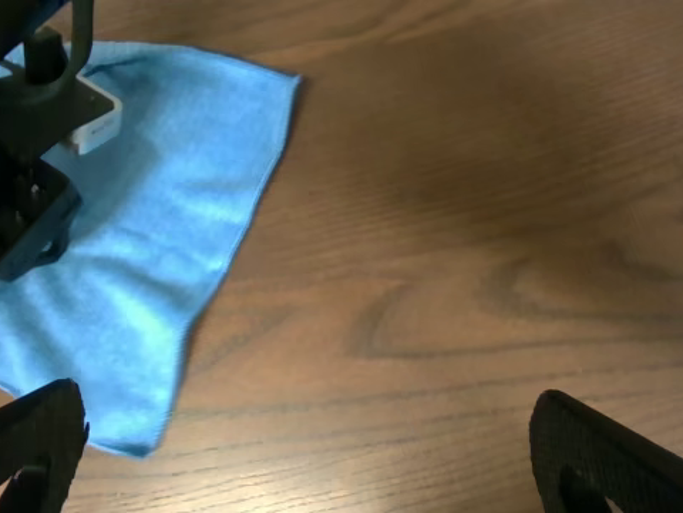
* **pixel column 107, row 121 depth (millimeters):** 280
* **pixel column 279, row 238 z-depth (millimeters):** 323
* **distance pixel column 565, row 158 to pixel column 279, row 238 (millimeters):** 204
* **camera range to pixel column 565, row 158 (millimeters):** 328
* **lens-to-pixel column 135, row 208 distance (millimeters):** 328
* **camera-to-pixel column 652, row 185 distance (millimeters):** 321
